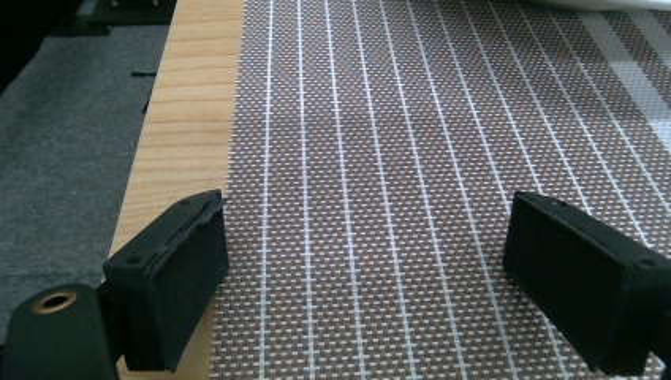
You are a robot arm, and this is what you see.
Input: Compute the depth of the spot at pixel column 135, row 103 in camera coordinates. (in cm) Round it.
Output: approximately 93 centimeters
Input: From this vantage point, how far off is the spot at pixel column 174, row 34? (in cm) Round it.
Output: approximately 15 centimeters
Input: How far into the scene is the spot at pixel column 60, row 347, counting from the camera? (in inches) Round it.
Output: approximately 2 inches
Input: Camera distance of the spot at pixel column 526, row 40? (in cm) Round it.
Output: approximately 15 centimeters
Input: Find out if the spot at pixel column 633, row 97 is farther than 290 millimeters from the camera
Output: no
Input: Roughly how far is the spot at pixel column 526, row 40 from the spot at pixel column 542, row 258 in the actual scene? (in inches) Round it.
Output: approximately 5 inches
